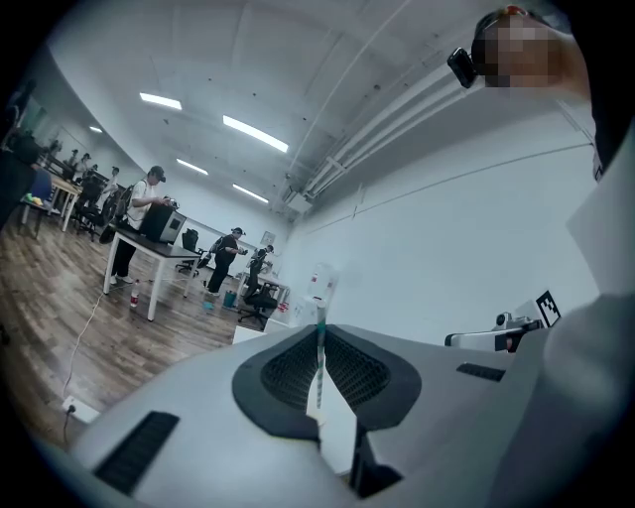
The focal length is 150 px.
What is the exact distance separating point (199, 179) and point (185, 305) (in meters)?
4.663

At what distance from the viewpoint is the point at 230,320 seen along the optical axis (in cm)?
196.0

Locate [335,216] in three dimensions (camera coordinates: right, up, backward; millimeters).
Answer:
(300, 643, -2570)

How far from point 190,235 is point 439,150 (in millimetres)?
4695

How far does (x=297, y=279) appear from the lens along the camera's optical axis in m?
2.982

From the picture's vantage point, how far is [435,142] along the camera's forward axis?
44.56 inches

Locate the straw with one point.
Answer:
(319, 363)

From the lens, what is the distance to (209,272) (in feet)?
14.013

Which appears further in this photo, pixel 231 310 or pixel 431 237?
pixel 231 310

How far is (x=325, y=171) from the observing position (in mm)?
2214

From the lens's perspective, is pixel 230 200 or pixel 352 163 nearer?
pixel 352 163

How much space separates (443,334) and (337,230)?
6.207 feet

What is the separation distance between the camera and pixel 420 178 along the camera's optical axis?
1211mm

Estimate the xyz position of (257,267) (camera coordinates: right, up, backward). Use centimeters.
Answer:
(-100.7, -23.2, -235.3)

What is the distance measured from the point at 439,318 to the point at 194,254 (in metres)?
2.897

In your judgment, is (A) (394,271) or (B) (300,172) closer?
(A) (394,271)

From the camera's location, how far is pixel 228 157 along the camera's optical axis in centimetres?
339.6

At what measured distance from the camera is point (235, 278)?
4854 millimetres
